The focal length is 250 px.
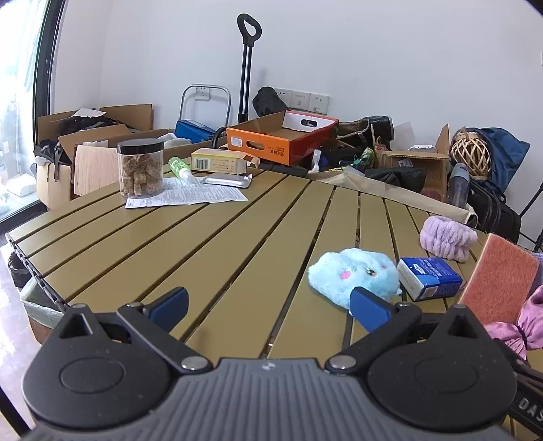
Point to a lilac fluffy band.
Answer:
[446, 237]

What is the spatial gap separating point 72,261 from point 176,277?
13.5cm

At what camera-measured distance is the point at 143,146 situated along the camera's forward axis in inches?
14.45

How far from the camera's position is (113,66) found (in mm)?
1223

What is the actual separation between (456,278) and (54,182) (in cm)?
151.8

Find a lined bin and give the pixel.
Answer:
[37, 309]

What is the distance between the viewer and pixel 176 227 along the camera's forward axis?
1.064ft

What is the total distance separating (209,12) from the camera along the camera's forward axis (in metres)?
0.947

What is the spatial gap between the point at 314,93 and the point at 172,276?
1042 millimetres

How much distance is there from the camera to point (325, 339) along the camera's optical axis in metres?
0.189

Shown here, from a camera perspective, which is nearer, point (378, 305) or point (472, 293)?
point (378, 305)

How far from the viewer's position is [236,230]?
1.107ft

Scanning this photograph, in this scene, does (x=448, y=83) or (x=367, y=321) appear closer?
(x=367, y=321)

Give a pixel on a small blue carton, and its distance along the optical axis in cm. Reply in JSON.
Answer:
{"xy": [429, 277], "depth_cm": 23.2}

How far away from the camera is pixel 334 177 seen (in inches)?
24.39

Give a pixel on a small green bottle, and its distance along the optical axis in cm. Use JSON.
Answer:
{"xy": [179, 167], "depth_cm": 48.9}

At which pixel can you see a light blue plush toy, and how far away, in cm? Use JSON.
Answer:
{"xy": [356, 271], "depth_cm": 21.4}

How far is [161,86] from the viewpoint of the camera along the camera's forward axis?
1.196 metres

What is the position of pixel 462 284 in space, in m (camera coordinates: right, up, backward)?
(0.267, -0.081, -0.270)

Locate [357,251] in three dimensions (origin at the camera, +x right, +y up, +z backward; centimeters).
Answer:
(9.3, -2.7, -25.7)

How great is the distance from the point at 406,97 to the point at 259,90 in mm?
653

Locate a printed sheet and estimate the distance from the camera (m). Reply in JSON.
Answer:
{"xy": [186, 196], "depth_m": 0.417}

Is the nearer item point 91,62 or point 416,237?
point 416,237
